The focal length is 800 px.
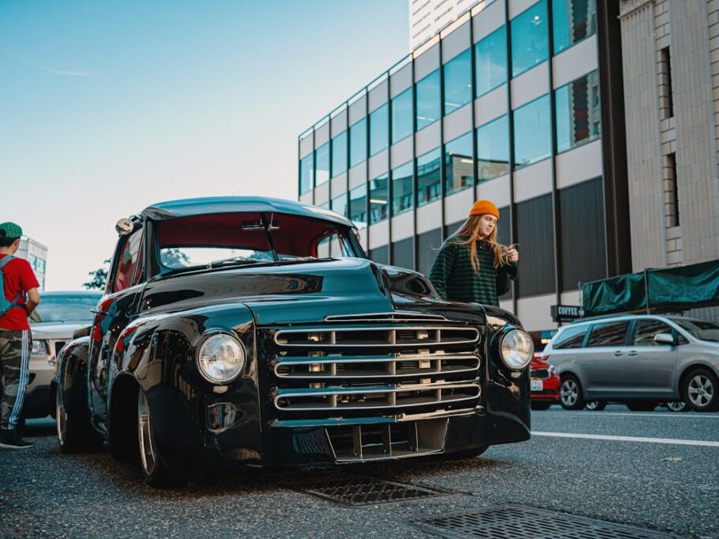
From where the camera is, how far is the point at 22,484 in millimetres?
4423

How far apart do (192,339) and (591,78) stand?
75.9 feet

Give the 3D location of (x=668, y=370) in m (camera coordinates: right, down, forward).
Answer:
(4.62, 1.51, 11.83)

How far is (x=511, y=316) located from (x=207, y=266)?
1981mm

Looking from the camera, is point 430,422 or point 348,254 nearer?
point 430,422

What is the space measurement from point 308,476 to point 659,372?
9.00 meters

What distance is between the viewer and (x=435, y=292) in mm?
4910

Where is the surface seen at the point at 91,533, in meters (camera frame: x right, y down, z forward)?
(-1.04, 1.02, 3.08)

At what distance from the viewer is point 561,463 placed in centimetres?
473

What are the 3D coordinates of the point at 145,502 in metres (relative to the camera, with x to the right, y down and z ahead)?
(-1.00, 1.09, 3.73)

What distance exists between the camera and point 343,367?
392 centimetres

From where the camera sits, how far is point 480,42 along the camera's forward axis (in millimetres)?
30163

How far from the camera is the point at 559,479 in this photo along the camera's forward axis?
4.14 m

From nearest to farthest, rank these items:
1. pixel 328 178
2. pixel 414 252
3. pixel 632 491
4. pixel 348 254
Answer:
1. pixel 632 491
2. pixel 348 254
3. pixel 414 252
4. pixel 328 178

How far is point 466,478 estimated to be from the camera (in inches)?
165

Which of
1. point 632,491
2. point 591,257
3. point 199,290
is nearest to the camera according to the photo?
point 632,491

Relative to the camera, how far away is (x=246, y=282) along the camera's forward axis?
4619mm

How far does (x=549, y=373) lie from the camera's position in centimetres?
1388

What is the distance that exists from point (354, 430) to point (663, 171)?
2013 centimetres

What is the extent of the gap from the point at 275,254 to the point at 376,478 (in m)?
1.80

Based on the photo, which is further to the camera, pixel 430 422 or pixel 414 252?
pixel 414 252

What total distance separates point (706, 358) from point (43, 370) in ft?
28.7

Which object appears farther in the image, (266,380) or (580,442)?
(580,442)
